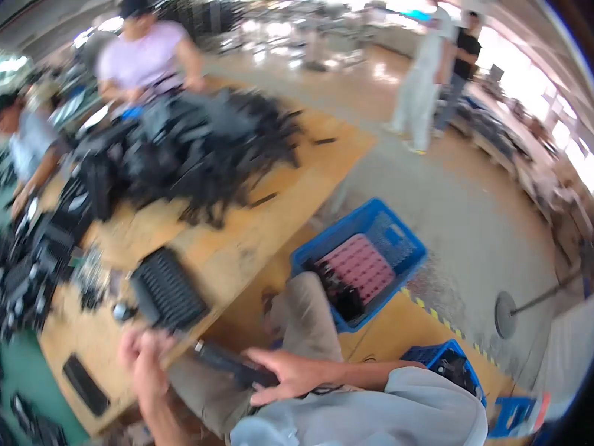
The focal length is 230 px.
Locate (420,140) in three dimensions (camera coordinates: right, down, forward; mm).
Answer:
(1176, -761, 1811)

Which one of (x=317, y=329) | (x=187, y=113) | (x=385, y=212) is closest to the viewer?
(x=187, y=113)

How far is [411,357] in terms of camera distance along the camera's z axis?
89.1 cm

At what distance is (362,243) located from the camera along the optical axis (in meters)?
1.333

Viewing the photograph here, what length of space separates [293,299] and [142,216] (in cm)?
50.6

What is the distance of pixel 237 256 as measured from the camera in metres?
0.462

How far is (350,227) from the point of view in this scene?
3.791 feet

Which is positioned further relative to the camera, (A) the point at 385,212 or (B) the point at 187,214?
(A) the point at 385,212

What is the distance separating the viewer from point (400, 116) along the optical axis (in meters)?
1.740

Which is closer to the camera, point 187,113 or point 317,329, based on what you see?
point 187,113

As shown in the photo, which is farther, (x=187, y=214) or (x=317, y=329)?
(x=317, y=329)

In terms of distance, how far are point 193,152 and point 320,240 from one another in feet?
2.307

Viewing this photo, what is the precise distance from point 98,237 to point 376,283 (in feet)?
4.174

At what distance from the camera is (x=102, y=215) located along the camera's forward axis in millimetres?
465

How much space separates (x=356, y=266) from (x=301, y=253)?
40.1 cm

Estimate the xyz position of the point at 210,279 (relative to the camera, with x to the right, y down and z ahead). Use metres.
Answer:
(-0.171, 0.113, 0.425)

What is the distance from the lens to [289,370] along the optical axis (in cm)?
29.5

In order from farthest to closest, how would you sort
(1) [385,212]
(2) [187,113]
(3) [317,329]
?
(1) [385,212] > (3) [317,329] > (2) [187,113]

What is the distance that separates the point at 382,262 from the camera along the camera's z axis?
4.176 feet

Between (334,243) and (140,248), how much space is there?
923mm

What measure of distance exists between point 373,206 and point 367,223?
112mm

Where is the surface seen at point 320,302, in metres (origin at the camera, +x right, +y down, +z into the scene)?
(0.075, 0.245, 0.676)

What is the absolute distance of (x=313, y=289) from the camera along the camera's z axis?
69.9 centimetres
